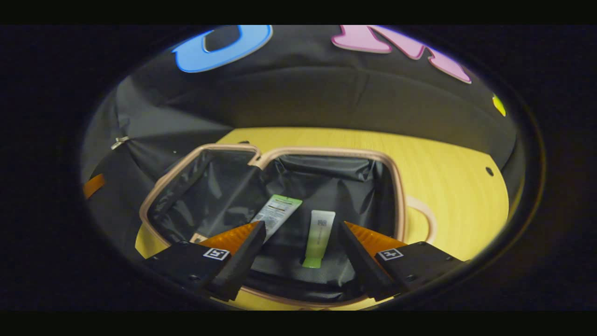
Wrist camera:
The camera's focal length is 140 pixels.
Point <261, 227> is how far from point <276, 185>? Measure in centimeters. 12.3 cm
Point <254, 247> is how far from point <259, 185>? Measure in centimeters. 13.5 cm
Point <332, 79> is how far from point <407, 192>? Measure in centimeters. 33.3 cm
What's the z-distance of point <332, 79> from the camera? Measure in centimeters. 23.8 cm
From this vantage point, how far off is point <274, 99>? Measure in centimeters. 35.0 cm
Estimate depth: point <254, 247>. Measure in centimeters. 10.7 cm
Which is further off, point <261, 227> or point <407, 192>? point <407, 192>
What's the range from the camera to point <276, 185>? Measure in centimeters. 24.7 cm
